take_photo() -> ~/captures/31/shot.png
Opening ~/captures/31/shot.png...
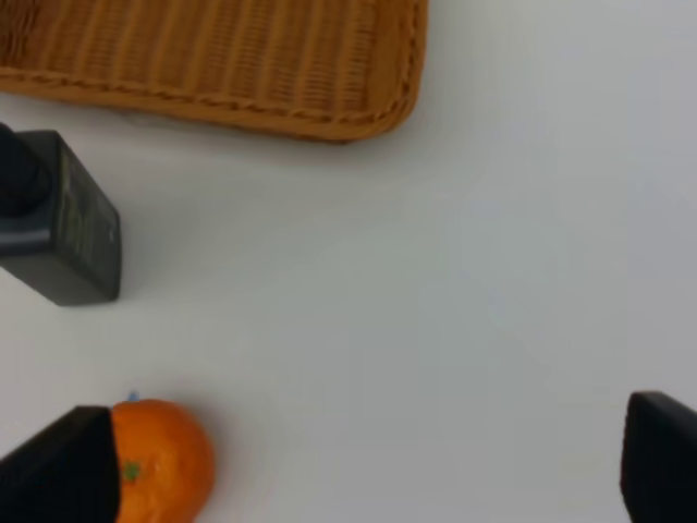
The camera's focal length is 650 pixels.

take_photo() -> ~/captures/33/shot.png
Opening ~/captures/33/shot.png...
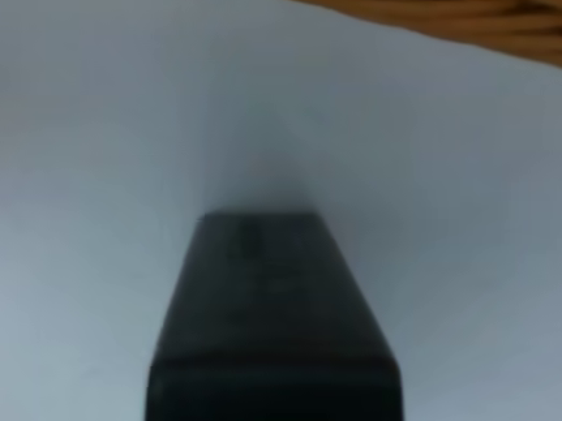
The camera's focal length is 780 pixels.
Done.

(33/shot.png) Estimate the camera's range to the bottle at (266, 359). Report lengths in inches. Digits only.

4.0

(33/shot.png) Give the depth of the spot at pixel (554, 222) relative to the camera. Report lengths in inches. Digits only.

8.6

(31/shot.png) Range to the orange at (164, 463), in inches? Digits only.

12.6

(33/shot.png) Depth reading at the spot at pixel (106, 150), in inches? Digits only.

7.9

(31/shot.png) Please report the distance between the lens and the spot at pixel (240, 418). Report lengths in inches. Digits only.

15.0

